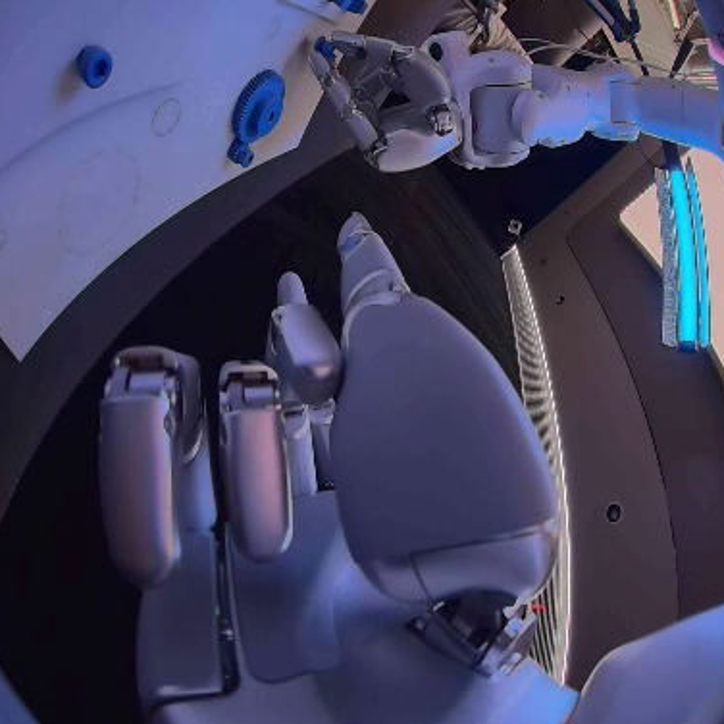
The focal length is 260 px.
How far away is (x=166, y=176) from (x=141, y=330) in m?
0.161

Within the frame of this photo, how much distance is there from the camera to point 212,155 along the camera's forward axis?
18.0cm

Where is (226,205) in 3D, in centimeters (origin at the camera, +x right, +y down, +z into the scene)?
(-18.4, -16.7, 29.4)

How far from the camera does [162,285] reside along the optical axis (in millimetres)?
253

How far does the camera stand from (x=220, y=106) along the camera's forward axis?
146 millimetres

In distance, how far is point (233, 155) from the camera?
0.199 metres

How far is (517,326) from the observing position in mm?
2251

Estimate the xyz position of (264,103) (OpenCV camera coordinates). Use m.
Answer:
(-0.086, -0.182, 0.173)

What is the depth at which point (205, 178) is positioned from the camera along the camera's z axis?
7.59 inches

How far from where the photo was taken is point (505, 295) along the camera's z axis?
94.71 inches

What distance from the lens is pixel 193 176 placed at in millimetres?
176

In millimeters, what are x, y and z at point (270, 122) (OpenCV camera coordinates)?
(-87, -181, 194)

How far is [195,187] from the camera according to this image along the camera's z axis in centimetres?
18.9
